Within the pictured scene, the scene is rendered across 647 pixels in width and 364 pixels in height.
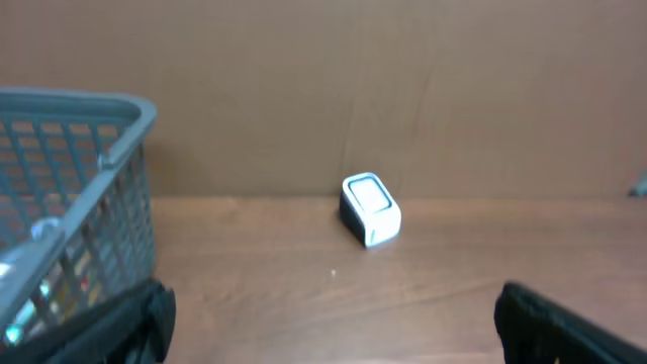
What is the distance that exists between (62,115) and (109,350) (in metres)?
0.49

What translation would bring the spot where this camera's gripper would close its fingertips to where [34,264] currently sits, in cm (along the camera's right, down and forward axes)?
(-19.7, 2.2, 12.7)

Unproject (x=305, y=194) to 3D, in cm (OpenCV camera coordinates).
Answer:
(-4.3, 2.7, 76.4)

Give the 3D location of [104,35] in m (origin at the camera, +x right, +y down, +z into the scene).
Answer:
(-0.364, -0.243, 0.537)

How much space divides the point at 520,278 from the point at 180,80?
2.404ft

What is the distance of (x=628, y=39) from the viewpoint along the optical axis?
2.061 ft

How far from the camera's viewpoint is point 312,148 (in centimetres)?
69.6

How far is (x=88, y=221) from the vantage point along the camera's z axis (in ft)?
0.97

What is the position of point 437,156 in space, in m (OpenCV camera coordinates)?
(0.255, -0.060, 0.740)

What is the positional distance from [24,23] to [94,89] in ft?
0.41

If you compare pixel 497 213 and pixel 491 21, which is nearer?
pixel 491 21

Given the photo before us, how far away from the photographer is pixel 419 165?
2.461 ft

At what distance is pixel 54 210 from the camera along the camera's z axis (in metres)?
0.51

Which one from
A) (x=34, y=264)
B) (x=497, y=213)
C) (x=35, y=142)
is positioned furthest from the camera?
(x=497, y=213)

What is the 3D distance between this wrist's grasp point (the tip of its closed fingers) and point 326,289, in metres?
0.48

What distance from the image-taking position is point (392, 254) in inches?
25.25

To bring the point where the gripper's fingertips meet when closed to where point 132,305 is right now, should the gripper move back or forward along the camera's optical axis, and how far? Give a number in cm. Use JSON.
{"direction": "back", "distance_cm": 1.7}

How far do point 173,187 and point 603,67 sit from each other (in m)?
0.93

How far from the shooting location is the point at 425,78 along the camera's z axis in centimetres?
63.2

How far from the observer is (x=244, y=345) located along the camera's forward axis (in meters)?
0.47

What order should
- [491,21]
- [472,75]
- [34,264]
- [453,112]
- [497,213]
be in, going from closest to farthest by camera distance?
[34,264] < [491,21] < [472,75] < [453,112] < [497,213]

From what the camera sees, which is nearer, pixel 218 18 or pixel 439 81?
pixel 218 18

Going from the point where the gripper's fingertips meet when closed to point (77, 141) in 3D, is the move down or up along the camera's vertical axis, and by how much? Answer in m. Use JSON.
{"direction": "up", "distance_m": 0.092}

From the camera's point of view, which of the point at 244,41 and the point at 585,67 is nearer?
the point at 244,41

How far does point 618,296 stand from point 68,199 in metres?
0.97

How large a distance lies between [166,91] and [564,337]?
2.168 ft

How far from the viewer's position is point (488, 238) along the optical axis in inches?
27.80
